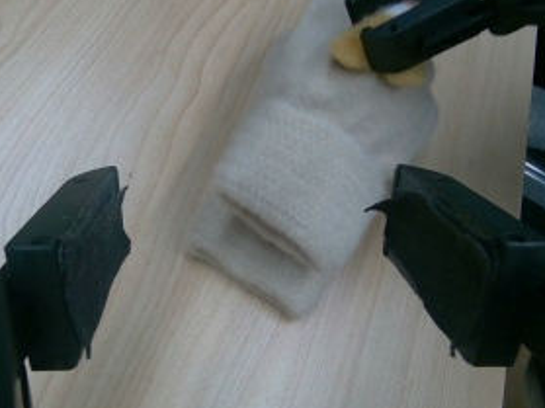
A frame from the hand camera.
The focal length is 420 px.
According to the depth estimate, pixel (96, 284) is 85 millimeters from the camera.
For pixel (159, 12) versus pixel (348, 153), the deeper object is pixel (159, 12).
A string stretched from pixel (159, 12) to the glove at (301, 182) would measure 175 millimeters.
